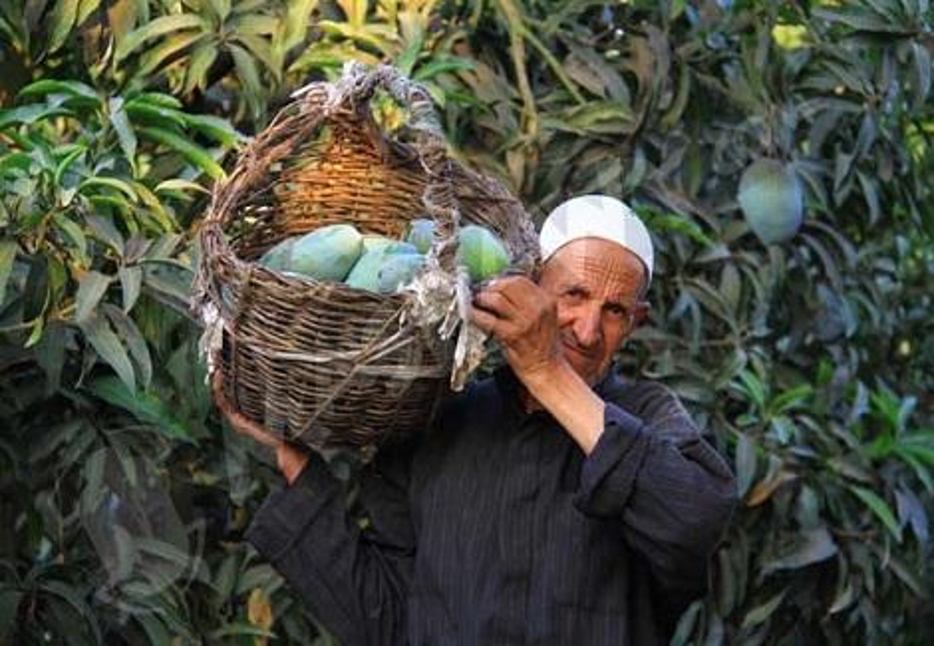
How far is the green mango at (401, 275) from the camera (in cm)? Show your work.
Edge pixels: (416, 252), (383, 292)
Physical span ~ 5.2 cm
Span in pixels = sqrt((416 - 383)**2 + (292 - 252)**2) = 52 px
Focal length ~ 3490 px
Depth = focal length * physical span / span in pixels = 3490 * 5.2 / 52 = 349.0 cm
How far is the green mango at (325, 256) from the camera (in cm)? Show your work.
Edge pixels: (289, 252), (361, 252)
Physical span ~ 7.3 cm
Span in pixels = 361 - 289 = 72 px
Depth = focal length * physical span / span in pixels = 3490 * 7.3 / 72 = 353.8 cm
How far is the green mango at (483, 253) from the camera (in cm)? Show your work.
Edge pixels: (477, 225), (477, 282)
Physical span ~ 5.8 cm
Span in pixels = 282 - 225 = 57 px
Depth = focal length * physical span / span in pixels = 3490 * 5.8 / 57 = 355.1 cm
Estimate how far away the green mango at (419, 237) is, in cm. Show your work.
Edge pixels: (421, 218), (421, 253)
Physical span ~ 3.6 cm
Span in pixels = 253 - 218 = 35 px
Depth = focal length * physical span / span in pixels = 3490 * 3.6 / 35 = 359.0 cm
